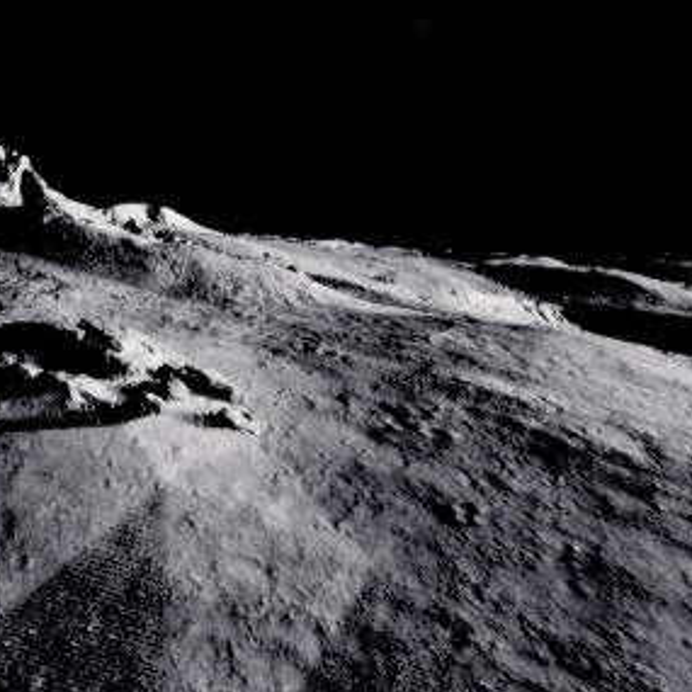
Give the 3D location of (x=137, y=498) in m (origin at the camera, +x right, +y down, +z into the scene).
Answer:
(-3.65, 2.62, 13.21)

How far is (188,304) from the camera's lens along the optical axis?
3837 centimetres

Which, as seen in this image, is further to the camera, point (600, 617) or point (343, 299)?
point (343, 299)

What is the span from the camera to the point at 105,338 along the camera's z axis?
17.4 metres

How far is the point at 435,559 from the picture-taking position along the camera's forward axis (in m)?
13.2

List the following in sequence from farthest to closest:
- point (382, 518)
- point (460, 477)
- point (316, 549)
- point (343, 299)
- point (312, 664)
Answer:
point (343, 299)
point (460, 477)
point (382, 518)
point (316, 549)
point (312, 664)

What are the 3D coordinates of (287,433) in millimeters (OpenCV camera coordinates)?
(-1435, 1967, 17915)

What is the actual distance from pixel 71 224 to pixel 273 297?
50.0 feet

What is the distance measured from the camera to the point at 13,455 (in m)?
13.7

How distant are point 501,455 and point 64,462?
9770 mm

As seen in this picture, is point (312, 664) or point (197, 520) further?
point (197, 520)

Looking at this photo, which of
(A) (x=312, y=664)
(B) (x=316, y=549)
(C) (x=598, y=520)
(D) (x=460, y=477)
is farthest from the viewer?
(D) (x=460, y=477)

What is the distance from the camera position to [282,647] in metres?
10.4

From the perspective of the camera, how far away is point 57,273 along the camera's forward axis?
4112cm

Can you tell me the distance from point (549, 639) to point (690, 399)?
2044 cm

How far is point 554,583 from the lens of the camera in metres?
12.9

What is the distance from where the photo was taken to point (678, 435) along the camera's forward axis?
2282 cm

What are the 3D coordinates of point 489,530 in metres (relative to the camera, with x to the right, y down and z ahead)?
(2.40, 3.21, 14.45)

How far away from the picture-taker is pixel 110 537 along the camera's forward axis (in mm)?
12096

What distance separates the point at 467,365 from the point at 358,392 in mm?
6875

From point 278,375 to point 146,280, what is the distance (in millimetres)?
22179

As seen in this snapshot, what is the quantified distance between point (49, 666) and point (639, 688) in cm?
728
